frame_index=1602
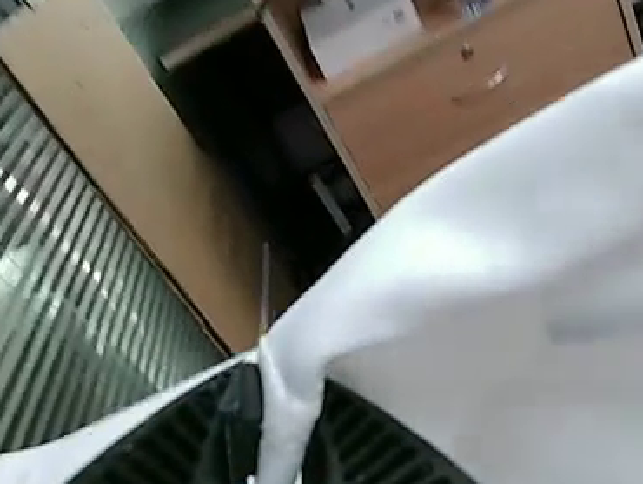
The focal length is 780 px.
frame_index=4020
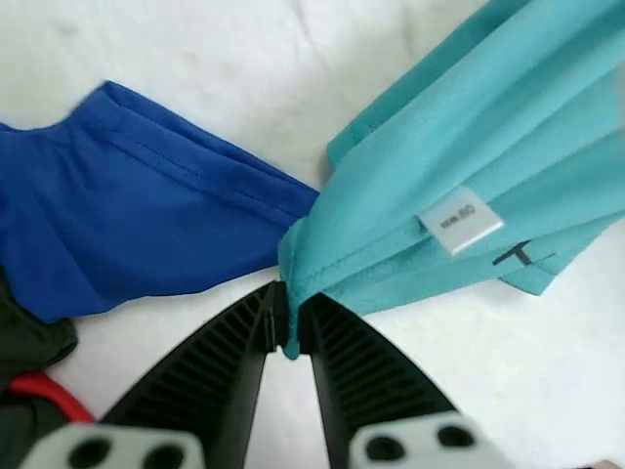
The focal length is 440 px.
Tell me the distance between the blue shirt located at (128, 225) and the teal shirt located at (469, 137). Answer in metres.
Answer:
Approx. 0.13 m.
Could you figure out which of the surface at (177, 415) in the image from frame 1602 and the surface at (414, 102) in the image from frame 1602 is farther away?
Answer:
The surface at (414, 102) in the image from frame 1602.
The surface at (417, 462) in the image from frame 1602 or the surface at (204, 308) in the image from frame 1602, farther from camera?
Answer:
The surface at (204, 308) in the image from frame 1602.
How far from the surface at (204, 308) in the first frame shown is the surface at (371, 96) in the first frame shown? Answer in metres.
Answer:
Approx. 0.58 m.
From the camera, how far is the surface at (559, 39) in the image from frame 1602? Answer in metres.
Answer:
Approx. 1.65 m.
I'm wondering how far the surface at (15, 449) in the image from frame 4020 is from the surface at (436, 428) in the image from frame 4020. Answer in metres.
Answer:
Approx. 0.21 m.
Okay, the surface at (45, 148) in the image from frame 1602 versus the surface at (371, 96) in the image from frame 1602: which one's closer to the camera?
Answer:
The surface at (45, 148) in the image from frame 1602.
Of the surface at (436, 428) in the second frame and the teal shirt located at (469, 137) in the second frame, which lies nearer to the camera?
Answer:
The surface at (436, 428) in the second frame.
